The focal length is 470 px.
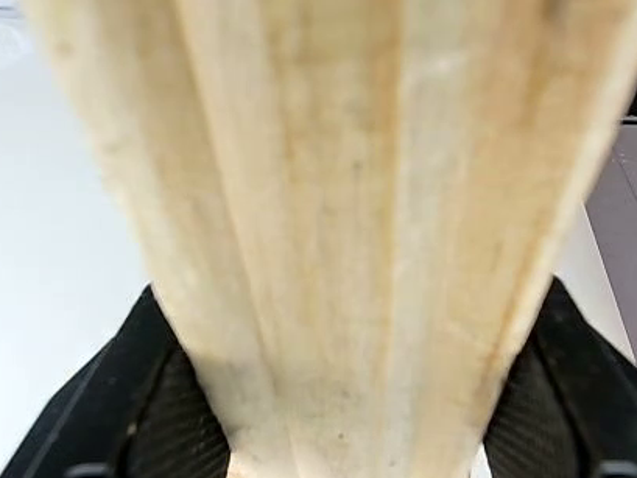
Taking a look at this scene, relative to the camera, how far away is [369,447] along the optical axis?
7.4 centimetres

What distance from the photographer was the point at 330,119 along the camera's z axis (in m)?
0.047

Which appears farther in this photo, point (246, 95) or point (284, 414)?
point (284, 414)

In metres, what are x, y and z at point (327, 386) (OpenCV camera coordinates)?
(0.001, 0.020, 0.066)

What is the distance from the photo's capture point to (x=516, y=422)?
0.064 meters

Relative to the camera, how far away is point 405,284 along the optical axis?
0.055 m

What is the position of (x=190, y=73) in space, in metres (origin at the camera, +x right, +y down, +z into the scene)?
(-0.012, -0.016, 0.047)

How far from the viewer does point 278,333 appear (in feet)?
0.200

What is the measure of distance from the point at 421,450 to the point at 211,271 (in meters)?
0.044

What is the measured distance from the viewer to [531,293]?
0.184 feet

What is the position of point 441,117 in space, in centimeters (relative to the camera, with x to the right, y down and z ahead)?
(1.2, -1.2, 4.6)

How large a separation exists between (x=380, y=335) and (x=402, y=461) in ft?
0.095

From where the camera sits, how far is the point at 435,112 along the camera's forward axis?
46 millimetres

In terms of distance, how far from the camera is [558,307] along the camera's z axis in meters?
0.064

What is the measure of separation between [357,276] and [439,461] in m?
0.040

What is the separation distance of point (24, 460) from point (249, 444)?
0.104ft

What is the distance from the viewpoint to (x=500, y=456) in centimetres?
7.2

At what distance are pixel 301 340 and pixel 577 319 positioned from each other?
3.7 cm
